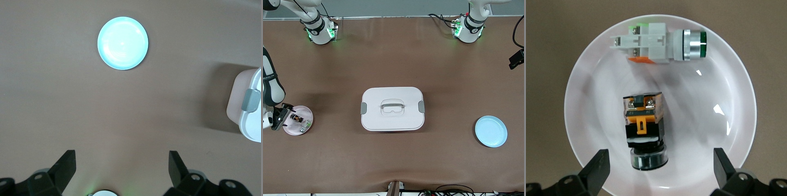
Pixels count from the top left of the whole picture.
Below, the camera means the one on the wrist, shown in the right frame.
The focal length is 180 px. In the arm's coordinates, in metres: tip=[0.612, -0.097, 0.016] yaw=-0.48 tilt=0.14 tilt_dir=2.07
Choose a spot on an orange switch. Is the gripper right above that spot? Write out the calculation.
Orange switch: pixel (643, 127)
Where the gripper would land: (661, 151)
Gap right in the picture ≈ -0.013 m
Gap up in the picture ≈ 0.026 m
Picture right, in the arm's axes = (cos(yaw), sin(yaw)) = (cos(-0.48), sin(-0.48)) = (0.887, -0.462)
Picture up, in the arm's axes = (-sin(yaw), cos(yaw)) = (0.462, 0.887)
Move = gap right * picture right + gap up * picture up = -0.013 * (0.887, -0.462) + 0.026 * (0.462, 0.887) = (0.000, 0.029) m
Goal = tip + move = (0.612, -0.097) + (0.000, 0.029) = (0.612, -0.068) m
Distance to move = sqrt(0.000^2 + 0.029^2) = 0.029 m
Lined up (within 0.02 m)? 0.029 >= 0.02, so no
